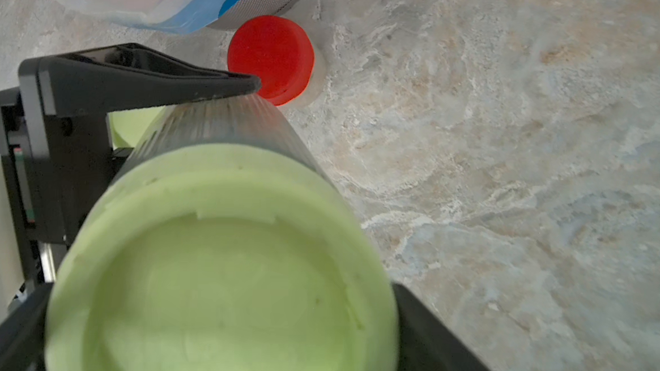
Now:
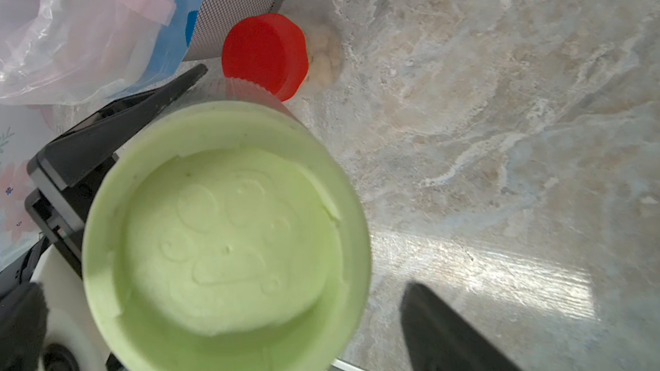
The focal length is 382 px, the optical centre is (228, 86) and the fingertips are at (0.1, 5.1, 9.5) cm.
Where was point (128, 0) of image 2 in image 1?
out of view
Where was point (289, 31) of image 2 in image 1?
[306, 50]
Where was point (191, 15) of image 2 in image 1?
out of view
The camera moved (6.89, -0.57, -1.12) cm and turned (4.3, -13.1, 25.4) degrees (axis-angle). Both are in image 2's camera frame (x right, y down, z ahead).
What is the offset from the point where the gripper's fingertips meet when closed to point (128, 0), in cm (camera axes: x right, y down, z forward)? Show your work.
Match in image 1: out of view, so can't triangulate
Estimated depth ≈ 22.8 cm
Right of the camera ≈ -6.0 cm
Down from the camera ≈ -4.8 cm
Offset = (right, down, depth) - fingertips = (-6.0, -4.8, 22.8) - (0.1, 5.1, 9.5) = (-6.1, -9.9, 13.3) cm
If I closed now, would that point be between the fingertips? no
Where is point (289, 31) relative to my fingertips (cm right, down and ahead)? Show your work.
Match in image 1: (306, 50)
Lens distortion: small
With the camera's turn undone = (306, 50) rotated by (-4.3, 13.1, -25.4) degrees = (380, 25)
Parallax in x = 380 - 289 = 91 px
Pixels from centre = 380 - 228 = 152 px
Depth = (focal length · move right - pixels from centre · move ahead) / parallax = (382 · 6.89 - 152 · (-1.12)) / 91 = (2631.98 - (-170.24)) / 91 = 2802.22 / 91 = 30.8 cm
Right of the camera ≈ 4.9 cm
Down from the camera ≈ -4.1 cm
Offset = (right, down, depth) - fingertips = (4.9, -4.1, 30.8) - (0.1, 5.1, 9.5) = (4.8, -9.2, 21.3) cm
If I closed now, would that point be between the fingertips? no
